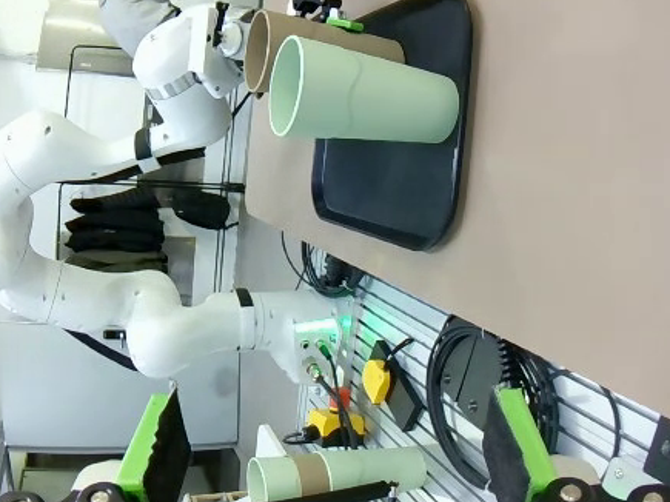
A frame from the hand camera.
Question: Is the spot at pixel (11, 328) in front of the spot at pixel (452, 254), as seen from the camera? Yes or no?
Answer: No

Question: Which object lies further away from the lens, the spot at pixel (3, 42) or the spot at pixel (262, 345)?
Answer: I think the spot at pixel (3, 42).

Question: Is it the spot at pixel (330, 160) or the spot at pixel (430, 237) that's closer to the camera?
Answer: The spot at pixel (430, 237) is closest.

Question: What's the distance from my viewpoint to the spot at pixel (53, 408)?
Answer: Its depth is about 408.9 centimetres.

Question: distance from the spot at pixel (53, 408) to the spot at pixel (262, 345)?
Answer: approx 394.0 centimetres

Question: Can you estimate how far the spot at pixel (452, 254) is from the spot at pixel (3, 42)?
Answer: Somewhere around 436.2 centimetres.

